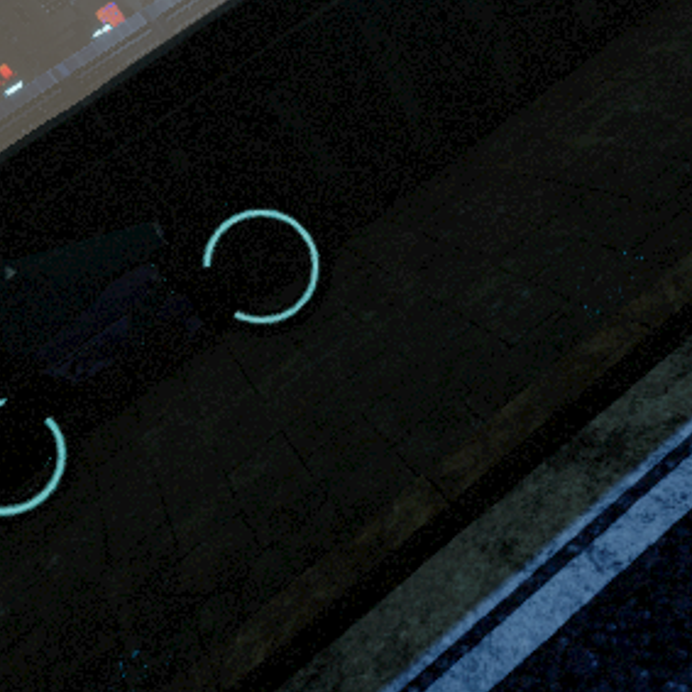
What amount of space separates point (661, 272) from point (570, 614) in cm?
193

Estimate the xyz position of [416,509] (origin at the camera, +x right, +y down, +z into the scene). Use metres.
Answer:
(0.33, 0.73, 3.59)

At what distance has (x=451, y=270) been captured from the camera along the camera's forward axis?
5162 millimetres

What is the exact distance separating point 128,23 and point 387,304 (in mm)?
44103

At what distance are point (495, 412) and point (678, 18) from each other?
14.9 feet

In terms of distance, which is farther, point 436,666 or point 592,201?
point 592,201

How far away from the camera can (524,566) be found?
306 cm

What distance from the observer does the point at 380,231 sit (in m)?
6.30

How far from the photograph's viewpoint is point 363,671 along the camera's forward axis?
3.12 metres

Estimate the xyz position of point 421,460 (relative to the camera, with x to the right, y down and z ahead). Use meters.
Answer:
(0.38, 0.55, 3.86)

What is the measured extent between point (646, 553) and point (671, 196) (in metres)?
2.41

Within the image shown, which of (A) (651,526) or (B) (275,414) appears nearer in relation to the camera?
(A) (651,526)

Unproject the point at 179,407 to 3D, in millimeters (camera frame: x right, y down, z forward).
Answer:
(-1198, 425, 5802)

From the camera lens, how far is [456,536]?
3410 mm

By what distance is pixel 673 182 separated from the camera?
4.51m

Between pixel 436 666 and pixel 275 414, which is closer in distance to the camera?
pixel 436 666

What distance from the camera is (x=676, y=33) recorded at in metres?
6.16

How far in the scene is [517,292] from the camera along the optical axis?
178 inches

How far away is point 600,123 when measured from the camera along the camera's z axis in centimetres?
564

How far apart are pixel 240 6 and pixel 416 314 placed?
9.07ft

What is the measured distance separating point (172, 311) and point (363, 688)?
3218 mm
